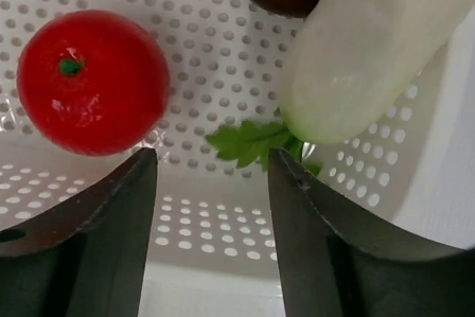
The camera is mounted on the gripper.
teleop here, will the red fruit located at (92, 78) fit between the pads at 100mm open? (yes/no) Yes
